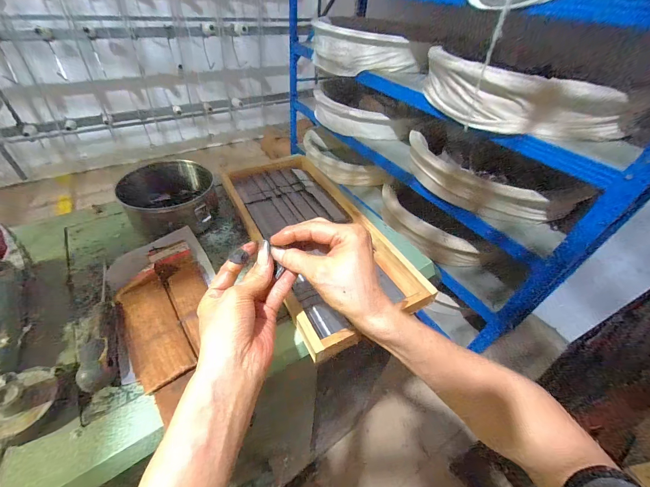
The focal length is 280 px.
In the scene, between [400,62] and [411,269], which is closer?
[411,269]

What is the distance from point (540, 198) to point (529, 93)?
0.426 m

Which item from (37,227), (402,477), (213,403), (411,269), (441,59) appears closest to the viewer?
(213,403)

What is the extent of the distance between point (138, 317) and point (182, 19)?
2.693 metres

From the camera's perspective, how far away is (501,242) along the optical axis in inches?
47.46

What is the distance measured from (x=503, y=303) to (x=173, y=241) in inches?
54.45

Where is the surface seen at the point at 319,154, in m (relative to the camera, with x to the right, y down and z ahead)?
(-0.035, -0.605, 1.912)

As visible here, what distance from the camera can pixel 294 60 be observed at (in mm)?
2096

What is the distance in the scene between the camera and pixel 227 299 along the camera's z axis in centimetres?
26.0

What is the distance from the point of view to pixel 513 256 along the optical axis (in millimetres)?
1203

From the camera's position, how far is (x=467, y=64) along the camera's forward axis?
3.407 ft

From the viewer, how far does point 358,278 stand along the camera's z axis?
263 millimetres

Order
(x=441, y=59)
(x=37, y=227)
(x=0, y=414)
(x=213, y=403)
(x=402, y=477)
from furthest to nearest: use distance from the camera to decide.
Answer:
(x=402, y=477) → (x=441, y=59) → (x=37, y=227) → (x=0, y=414) → (x=213, y=403)

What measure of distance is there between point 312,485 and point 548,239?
1.492 meters

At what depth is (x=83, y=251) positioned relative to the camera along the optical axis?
44.5cm

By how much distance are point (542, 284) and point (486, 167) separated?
54.7 centimetres

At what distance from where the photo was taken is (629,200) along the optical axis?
823mm

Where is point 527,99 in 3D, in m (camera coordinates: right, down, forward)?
(0.663, -0.473, 0.919)

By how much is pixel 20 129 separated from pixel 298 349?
2.732 m

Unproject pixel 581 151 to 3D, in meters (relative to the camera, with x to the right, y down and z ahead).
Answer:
(0.909, -0.327, 0.996)

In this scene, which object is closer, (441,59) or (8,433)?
(8,433)

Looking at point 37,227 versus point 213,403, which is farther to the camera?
point 37,227

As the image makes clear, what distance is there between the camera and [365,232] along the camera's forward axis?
0.904 feet
